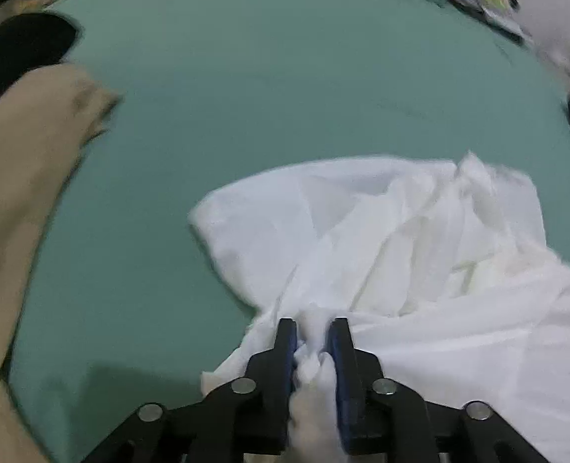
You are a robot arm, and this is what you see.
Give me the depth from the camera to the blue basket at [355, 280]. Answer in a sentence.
This image doesn't seem to have a blue basket in it.

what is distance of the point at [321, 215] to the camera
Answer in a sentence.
Judging by eye, the point at [321, 215] is 178 mm from the camera.

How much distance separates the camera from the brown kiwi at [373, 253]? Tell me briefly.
No brown kiwi in view, so I can't say.

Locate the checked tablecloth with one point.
I don't see the checked tablecloth anywhere in the frame.

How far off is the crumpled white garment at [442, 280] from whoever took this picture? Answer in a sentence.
The z-distance from the camera to the crumpled white garment at [442, 280] is 163 mm.

